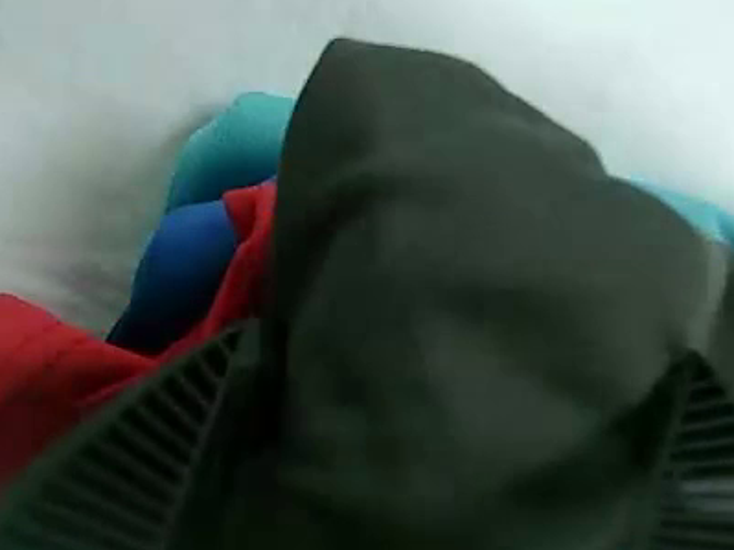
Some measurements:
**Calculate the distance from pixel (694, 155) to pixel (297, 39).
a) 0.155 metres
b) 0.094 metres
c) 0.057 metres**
b

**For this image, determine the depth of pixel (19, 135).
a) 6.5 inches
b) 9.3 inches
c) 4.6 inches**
a

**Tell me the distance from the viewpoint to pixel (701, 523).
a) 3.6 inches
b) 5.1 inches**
a

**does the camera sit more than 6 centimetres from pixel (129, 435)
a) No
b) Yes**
b

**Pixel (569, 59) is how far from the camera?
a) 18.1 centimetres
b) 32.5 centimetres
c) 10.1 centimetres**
a

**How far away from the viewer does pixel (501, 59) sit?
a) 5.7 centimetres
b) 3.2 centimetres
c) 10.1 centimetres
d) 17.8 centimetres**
d

